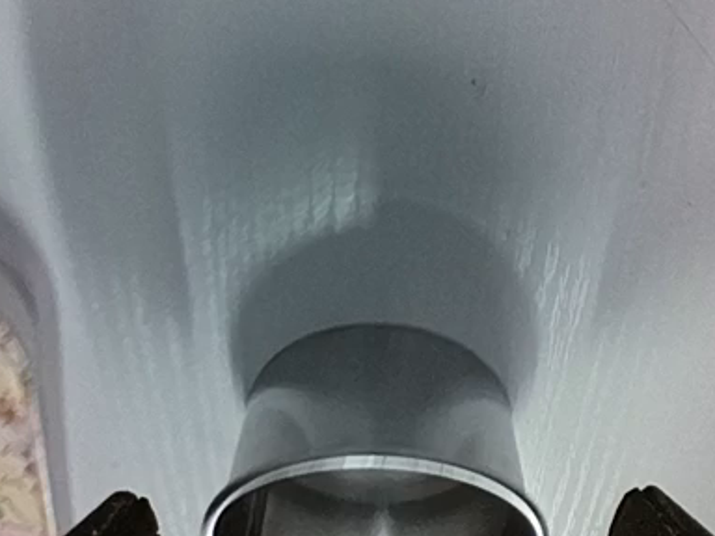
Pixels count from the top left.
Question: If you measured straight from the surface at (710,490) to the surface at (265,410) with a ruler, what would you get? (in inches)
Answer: 4.7 in

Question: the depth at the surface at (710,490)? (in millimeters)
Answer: 146 mm

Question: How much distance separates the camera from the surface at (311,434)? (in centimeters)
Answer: 9.7 cm

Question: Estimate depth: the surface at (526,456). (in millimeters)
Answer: 137 mm

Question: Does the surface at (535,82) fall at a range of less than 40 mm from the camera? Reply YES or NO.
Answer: NO

